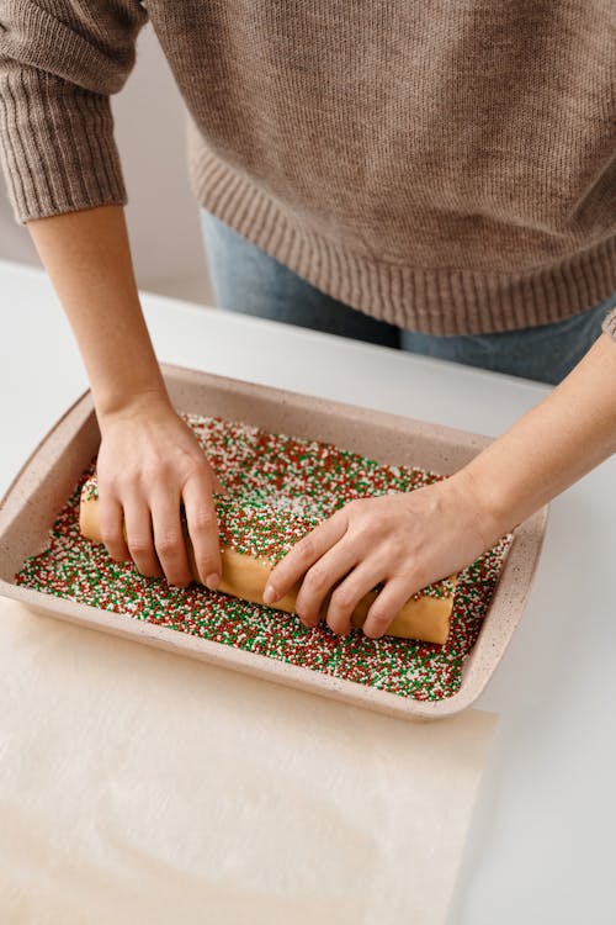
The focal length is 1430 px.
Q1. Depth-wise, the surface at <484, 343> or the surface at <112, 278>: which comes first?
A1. The surface at <112, 278>.

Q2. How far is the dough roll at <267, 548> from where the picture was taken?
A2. 107.6 cm.

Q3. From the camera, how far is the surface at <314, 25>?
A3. 105.1 cm.

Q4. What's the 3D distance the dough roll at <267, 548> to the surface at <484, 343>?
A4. 35.3 cm.

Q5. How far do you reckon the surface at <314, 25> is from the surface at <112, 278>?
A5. 25.1 cm.

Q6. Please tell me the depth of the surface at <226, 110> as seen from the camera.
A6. 115.5 cm.

